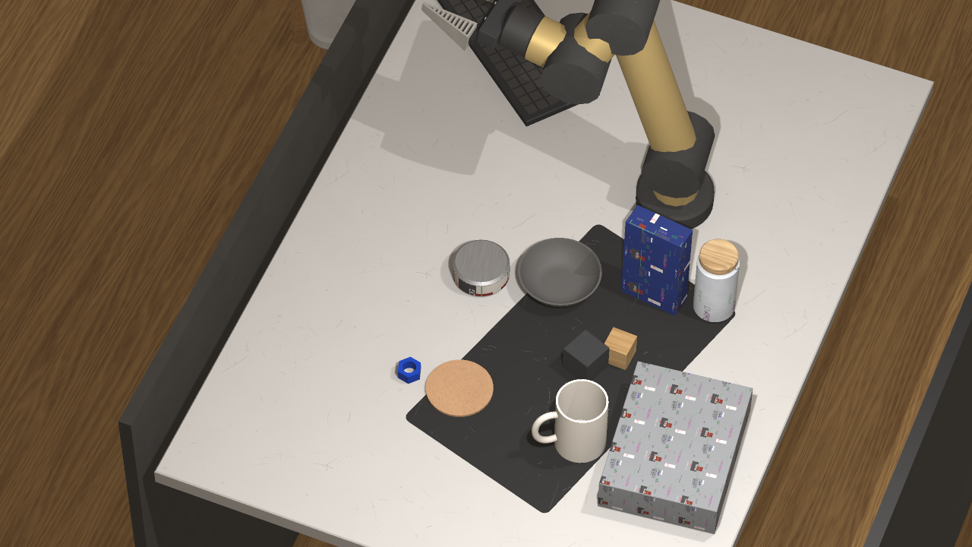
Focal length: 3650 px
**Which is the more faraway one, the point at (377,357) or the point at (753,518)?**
Of the point at (377,357) and the point at (753,518), the one with the larger depth is the point at (753,518).

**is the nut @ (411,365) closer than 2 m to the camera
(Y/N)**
N

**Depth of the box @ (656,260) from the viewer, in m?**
From the lens, the box @ (656,260) is about 5.31 m away.

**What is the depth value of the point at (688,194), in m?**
Judging by eye, the point at (688,194) is 5.42 m from the camera.

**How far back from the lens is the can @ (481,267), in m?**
Measured from the camera, the can @ (481,267) is 5.40 m away.

